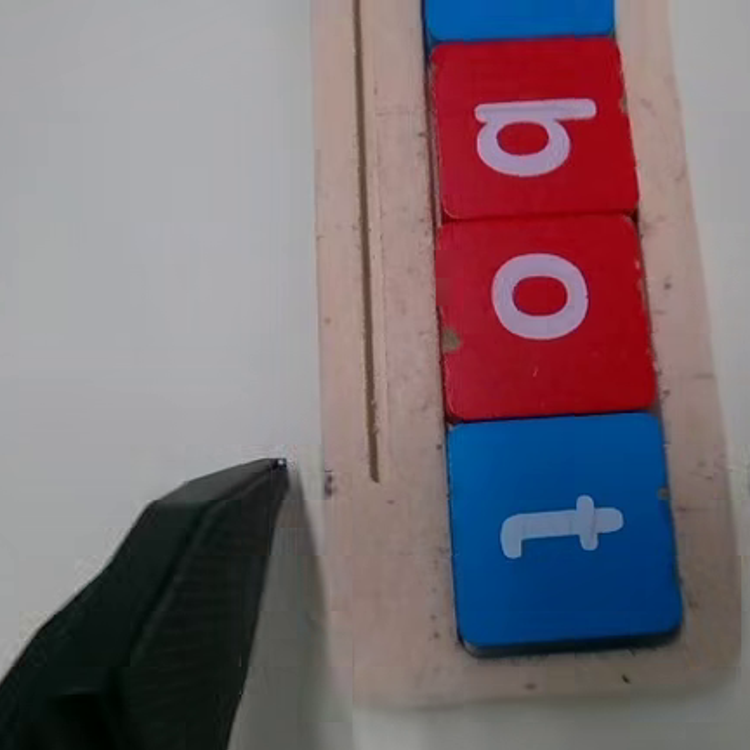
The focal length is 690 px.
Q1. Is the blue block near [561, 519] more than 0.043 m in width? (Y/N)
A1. N

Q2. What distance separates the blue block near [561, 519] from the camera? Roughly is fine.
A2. Close to 0.09 m.

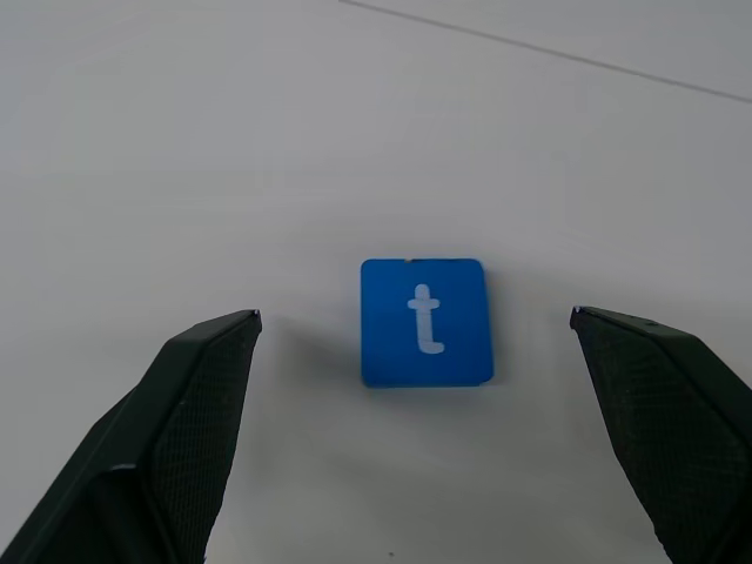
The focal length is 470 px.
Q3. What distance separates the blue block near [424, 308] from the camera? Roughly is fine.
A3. Close to 0.11 m.

